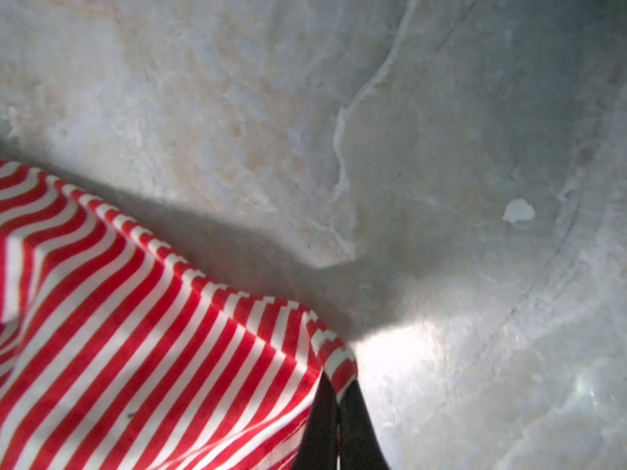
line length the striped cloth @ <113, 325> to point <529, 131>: 6.2 inches
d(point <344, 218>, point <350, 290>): 1.0 inches
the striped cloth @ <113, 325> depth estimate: 4.4 inches
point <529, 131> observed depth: 2.7 inches
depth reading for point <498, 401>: 3.8 inches
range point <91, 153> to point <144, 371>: 3.3 inches
